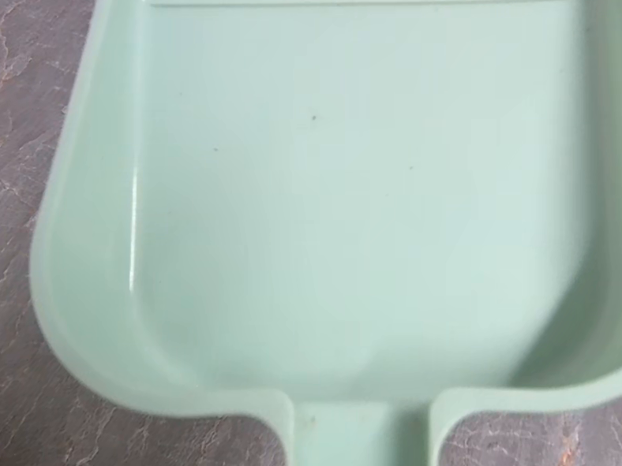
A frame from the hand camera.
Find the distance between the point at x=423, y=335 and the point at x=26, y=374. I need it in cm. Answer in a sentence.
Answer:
Between the point at x=423, y=335 and the point at x=26, y=374, the distance is 26.5 cm.
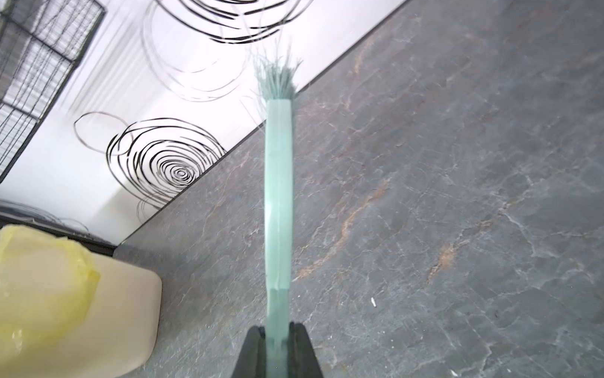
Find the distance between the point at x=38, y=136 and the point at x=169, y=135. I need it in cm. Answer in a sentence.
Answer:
Between the point at x=38, y=136 and the point at x=169, y=135, the distance is 27.9 cm.
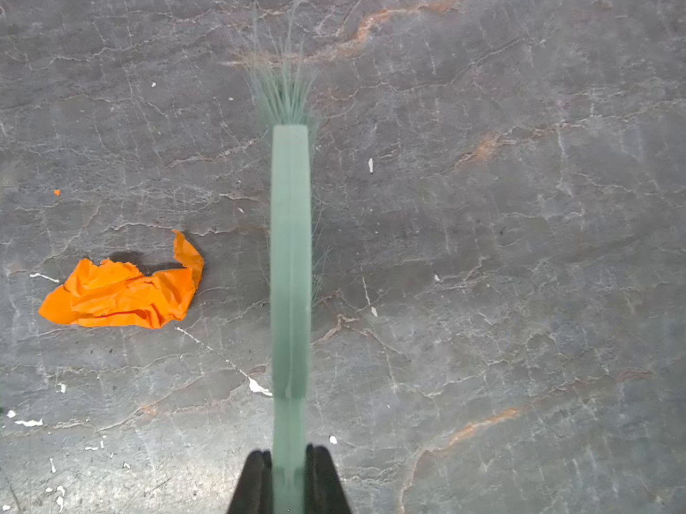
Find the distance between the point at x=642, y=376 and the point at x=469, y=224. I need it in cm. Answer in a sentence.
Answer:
Between the point at x=642, y=376 and the point at x=469, y=224, the distance is 16.5 cm.
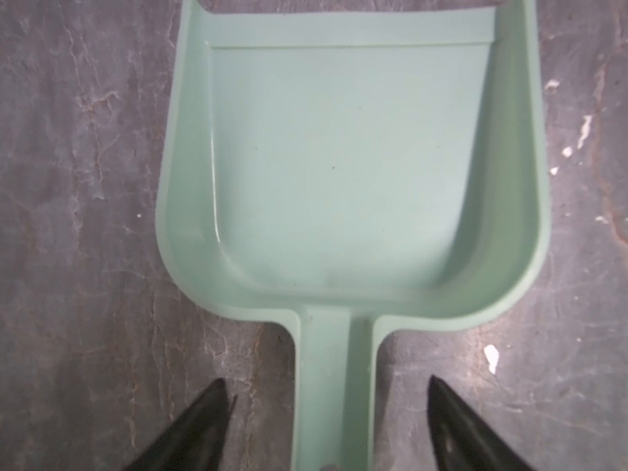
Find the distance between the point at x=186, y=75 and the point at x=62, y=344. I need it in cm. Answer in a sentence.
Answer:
Between the point at x=186, y=75 and the point at x=62, y=344, the distance is 13.9 cm.
